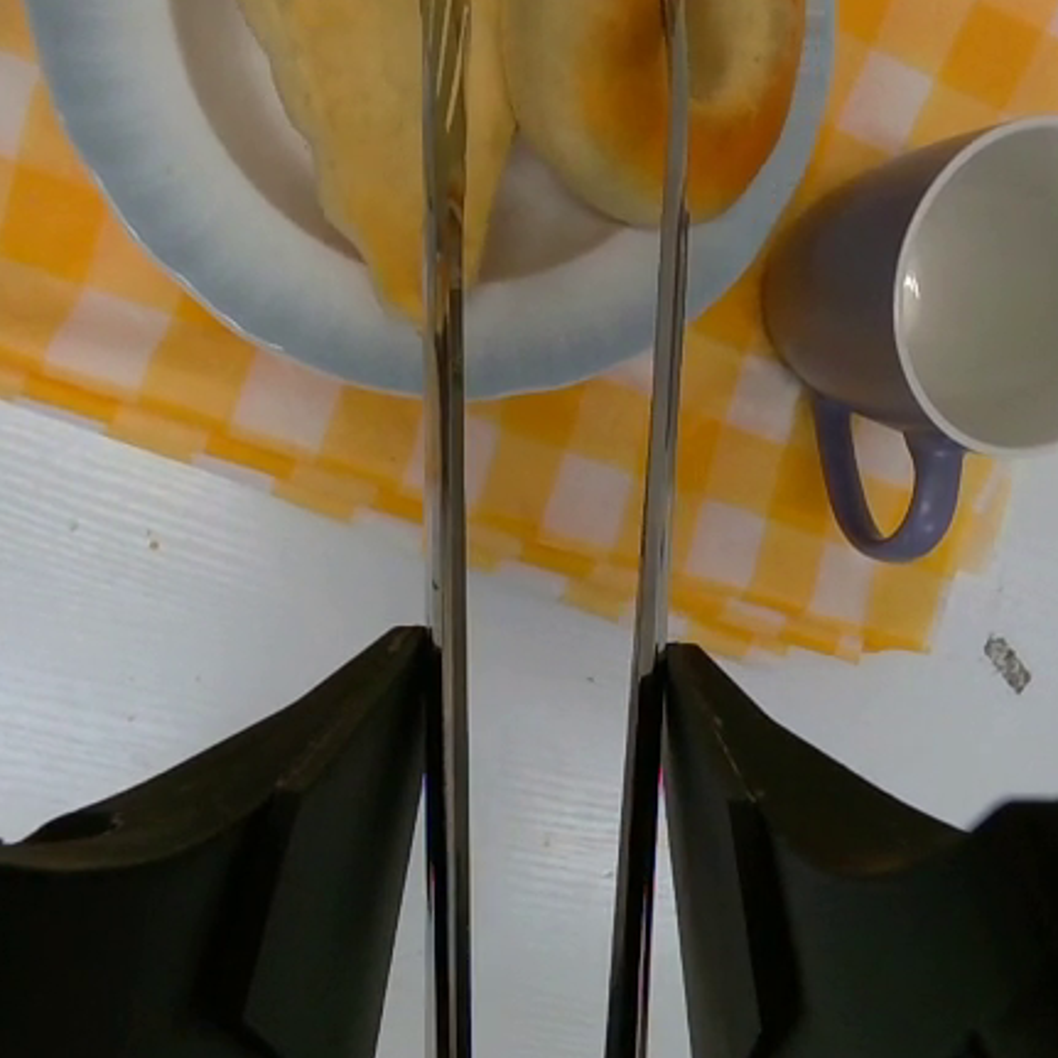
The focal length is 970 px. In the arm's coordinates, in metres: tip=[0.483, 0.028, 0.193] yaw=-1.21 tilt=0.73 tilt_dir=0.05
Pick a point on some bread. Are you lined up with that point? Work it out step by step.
Bread: pixel (583, 11)
Spot straight below the gripper: (428, 504)
Error right in the picture ≈ 0.028 m
Error up in the picture ≈ 0.121 m
Picture right, in the arm's axes = (cos(yaw), sin(yaw)) = (cos(-1.21), sin(-1.21)) = (0.353, -0.936)
Picture up, in the arm's axes = (-sin(yaw), cos(yaw)) = (0.936, 0.353)
Move = error right × picture right + error up × picture up = 0.028 × (0.353, -0.936) + 0.121 × (0.936, 0.353) = (0.123, 0.017) m
New position = tip + move = (0.483, 0.028) + (0.123, 0.017) = (0.606, 0.045) m
Distance to move = √(0.123² + 0.017²) = 0.124 m
Lined up (within 0.02 m)? 0.124 ≥ 0.02, so no
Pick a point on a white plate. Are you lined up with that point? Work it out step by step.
White plate: pixel (155, 72)
Spot straight below the gripper: (428, 504)
Error right in the picture ≈ -0.067 m
Error up in the picture ≈ 0.113 m
Picture right, in the arm's axes = (cos(yaw), sin(yaw)) = (cos(-1.21), sin(-1.21)) = (0.353, -0.936)
Picture up, in the arm's axes = (-sin(yaw), cos(yaw)) = (0.936, 0.353)
Move = error right × picture right + error up × picture up = -0.067 × (0.353, -0.936) + 0.113 × (0.936, 0.353) = (0.082, 0.103) m
New position = tip + move = (0.483, 0.028) + (0.082, 0.103) = (0.565, 0.131) m
Distance to move = √(0.082² + 0.103²) = 0.132 m
Lined up (within 0.02 m)? 0.132 ≥ 0.02, so no
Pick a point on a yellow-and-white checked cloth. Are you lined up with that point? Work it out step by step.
Yellow-and-white checked cloth: pixel (30, 303)
Spot straight below the gripper: (428, 504)
Error right in the picture ≈ -0.106 m
Error up in the picture ≈ 0.058 m
Picture right, in the arm's axes = (cos(yaw), sin(yaw)) = (cos(-1.21), sin(-1.21)) = (0.353, -0.936)
Picture up, in the arm's axes = (-sin(yaw), cos(yaw)) = (0.936, 0.353)
Move = error right × picture right + error up × picture up = -0.106 × (0.353, -0.936) + 0.058 × (0.936, 0.353) = (0.017, 0.120) m
New position = tip + move = (0.483, 0.028) + (0.017, 0.120) = (0.500, 0.148) m
Distance to move = √(0.017² + 0.120²) = 0.121 m
Lined up (within 0.02 m)? 0.121 ≥ 0.02, so no
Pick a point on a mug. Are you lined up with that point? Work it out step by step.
Mug: pixel (968, 298)
Spot straight below the gripper: (428, 504)
Error right in the picture ≈ 0.167 m
Error up in the picture ≈ 0.064 m
Picture right, in the arm's axes = (cos(yaw), sin(yaw)) = (cos(-1.21), sin(-1.21)) = (0.353, -0.936)
Picture up, in the arm's axes = (-sin(yaw), cos(yaw)) = (0.936, 0.353)
Move = error right × picture right + error up × picture up = 0.167 × (0.353, -0.936) + 0.064 × (0.936, 0.353) = (0.119, -0.134) m
New position = tip + move = (0.483, 0.028) + (0.119, -0.134) = (0.602, -0.106) m
Distance to move = √(0.119² + (-0.134)²) = 0.179 m
Lined up (within 0.02 m)? 0.179 ≥ 0.02, so no
